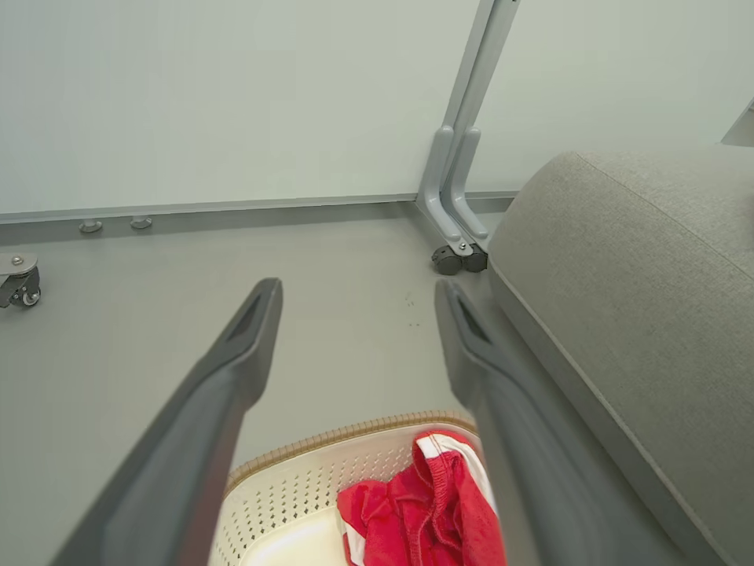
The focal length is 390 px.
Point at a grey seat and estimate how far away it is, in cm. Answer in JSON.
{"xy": [689, 348], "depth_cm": 38.2}
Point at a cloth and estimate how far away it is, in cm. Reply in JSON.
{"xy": [418, 521], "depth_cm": 38.7}
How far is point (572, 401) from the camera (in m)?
0.55
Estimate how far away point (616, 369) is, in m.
0.46
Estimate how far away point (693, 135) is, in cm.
103.4
